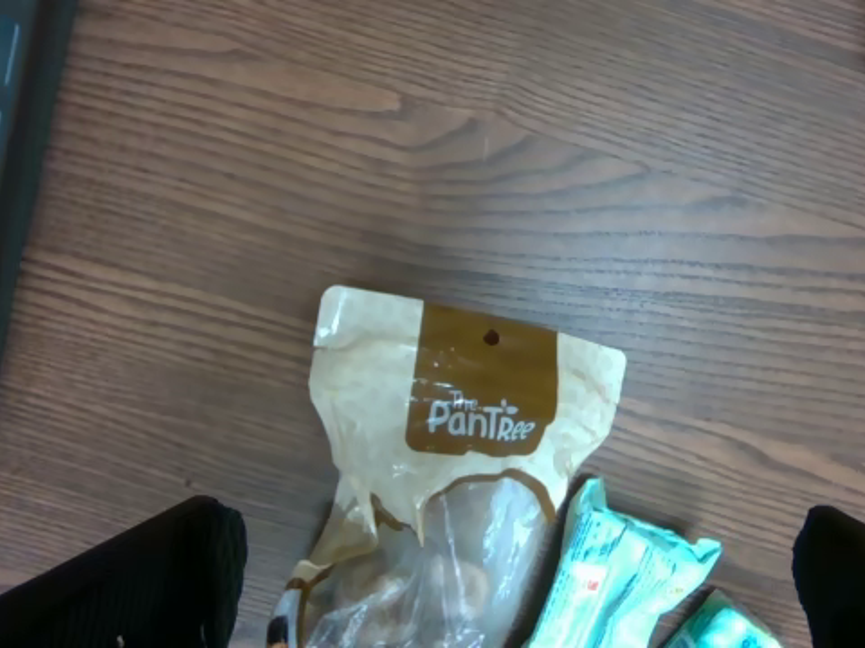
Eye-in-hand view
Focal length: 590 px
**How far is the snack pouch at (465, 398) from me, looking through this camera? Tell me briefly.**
Depth: 9.9 inches.

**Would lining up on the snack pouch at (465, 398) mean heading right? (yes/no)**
No

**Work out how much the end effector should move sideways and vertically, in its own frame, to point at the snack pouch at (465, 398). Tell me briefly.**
Shift 0.8 inches left and 2.6 inches down.

